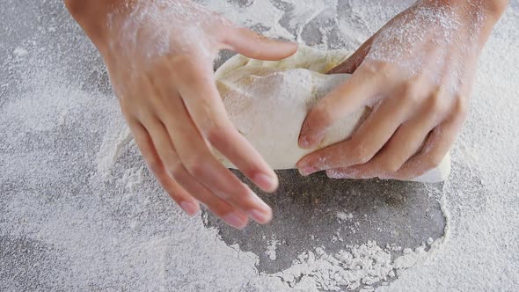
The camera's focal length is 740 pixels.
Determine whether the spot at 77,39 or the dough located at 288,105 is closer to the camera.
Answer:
dough located at 288,105
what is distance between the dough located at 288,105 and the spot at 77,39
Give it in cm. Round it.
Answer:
21
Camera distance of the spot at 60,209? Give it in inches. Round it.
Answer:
20
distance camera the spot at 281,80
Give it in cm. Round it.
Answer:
46
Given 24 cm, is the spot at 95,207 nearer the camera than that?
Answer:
no
